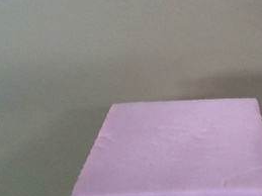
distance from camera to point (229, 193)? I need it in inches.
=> The depth is 4.5in.
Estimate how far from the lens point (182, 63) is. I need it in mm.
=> The depth is 222mm.
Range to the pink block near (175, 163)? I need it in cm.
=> Estimated at 12.8cm.
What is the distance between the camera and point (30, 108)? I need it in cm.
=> It's roughly 24.7cm from the lens.
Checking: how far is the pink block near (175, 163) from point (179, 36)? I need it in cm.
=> ~10.5cm
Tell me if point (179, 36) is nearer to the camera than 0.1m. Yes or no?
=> No
